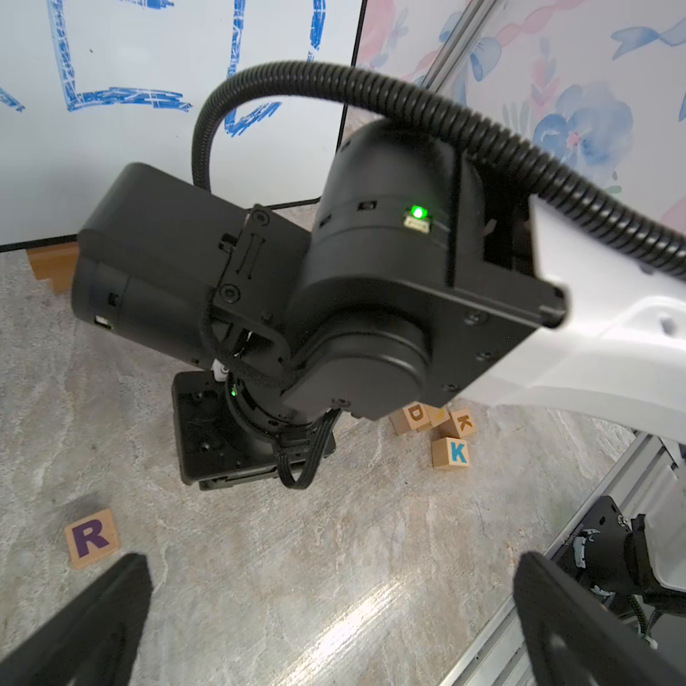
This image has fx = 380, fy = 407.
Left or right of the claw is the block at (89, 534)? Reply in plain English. To line up with the block at (89, 534), the gripper must shift left.
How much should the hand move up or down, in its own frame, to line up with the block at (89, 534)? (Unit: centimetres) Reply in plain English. The up/down offset of the block at (89, 534) from the tool axis, in the gripper's frame, is 14.6cm down.
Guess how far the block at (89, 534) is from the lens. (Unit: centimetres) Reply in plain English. The distance between the lens and the block at (89, 534) is 27.4cm.
